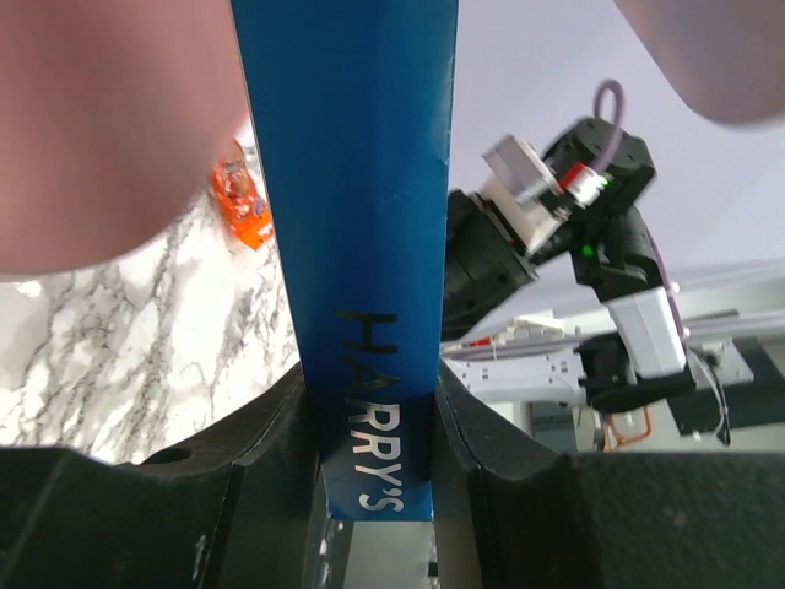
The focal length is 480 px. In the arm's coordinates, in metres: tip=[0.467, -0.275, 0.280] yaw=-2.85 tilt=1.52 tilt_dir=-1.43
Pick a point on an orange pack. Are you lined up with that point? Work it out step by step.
Orange pack: pixel (247, 211)
Where the gripper would land if it went straight down: left of the image
Gap right in the image ≈ 0.182 m
Gap up in the image ≈ 0.280 m
Image right, in the arm's axes = (cos(yaw), sin(yaw)) = (cos(-2.85), sin(-2.85)) = (-0.958, -0.287)
Image up, in the arm's axes = (-sin(yaw), cos(yaw)) = (0.287, -0.958)
Move = gap right × image right + gap up × image up = 0.182 × (-0.958, -0.287) + 0.280 × (0.287, -0.958) = (-0.094, -0.320) m
Goal = tip + move = (0.467, -0.275) + (-0.094, -0.320) = (0.373, -0.595) m
Distance to move = √((-0.094)² + (-0.320)²) = 0.334 m
Lined up (within 0.02 m)? 0.334 ≥ 0.02, so no
